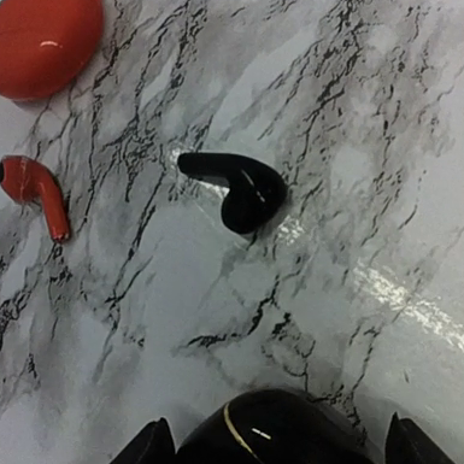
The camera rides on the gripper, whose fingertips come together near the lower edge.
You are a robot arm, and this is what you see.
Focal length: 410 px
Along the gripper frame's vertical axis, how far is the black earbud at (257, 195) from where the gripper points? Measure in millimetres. Up: 54 mm.
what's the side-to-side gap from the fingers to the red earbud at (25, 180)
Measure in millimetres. Left: 77 mm.
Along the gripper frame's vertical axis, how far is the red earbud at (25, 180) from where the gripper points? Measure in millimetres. Up: 57 mm.
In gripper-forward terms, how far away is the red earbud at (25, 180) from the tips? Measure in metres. 0.041 m.
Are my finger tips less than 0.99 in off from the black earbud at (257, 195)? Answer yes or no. No.
